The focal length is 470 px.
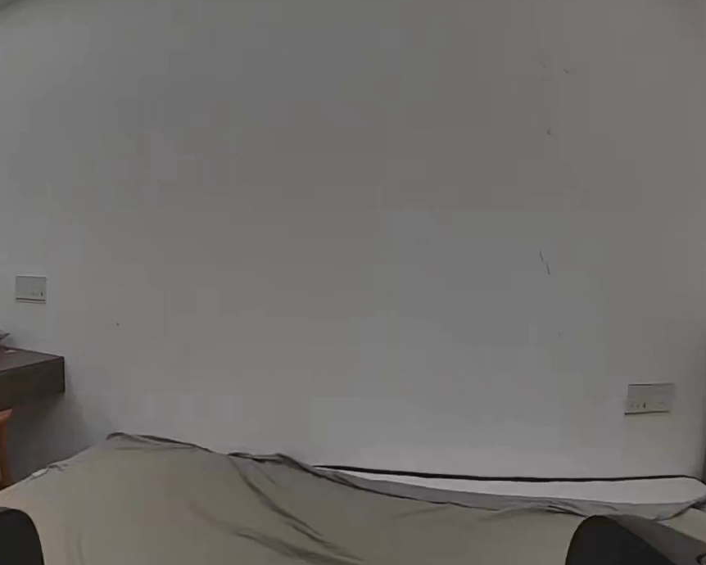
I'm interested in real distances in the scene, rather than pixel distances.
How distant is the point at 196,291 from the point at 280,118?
0.618 metres

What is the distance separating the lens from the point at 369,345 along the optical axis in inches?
54.11

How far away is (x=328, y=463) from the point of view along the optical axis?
1.388 meters

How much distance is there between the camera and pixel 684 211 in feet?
4.128

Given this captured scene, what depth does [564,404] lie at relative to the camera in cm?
130.4

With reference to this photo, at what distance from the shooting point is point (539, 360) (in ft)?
4.315

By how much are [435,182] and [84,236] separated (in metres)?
1.226

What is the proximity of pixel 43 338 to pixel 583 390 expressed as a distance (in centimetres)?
190.9

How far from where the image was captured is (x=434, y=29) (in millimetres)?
1350

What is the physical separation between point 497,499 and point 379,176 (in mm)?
984

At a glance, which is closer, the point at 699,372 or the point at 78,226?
the point at 699,372

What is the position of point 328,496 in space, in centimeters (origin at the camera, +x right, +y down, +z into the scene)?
(-5.6, 56.8, 115.3)

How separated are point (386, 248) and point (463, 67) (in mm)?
625

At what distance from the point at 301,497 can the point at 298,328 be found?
1.645ft

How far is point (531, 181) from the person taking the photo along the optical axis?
1320 millimetres

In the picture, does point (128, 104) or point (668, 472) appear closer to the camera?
point (668, 472)

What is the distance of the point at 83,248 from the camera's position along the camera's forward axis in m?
1.496

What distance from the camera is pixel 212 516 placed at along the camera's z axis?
98.0 centimetres

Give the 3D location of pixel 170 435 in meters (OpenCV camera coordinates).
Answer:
(-0.617, 0.525, 1.454)

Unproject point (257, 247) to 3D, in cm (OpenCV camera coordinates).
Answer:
(-29.4, -10.9, 141.6)
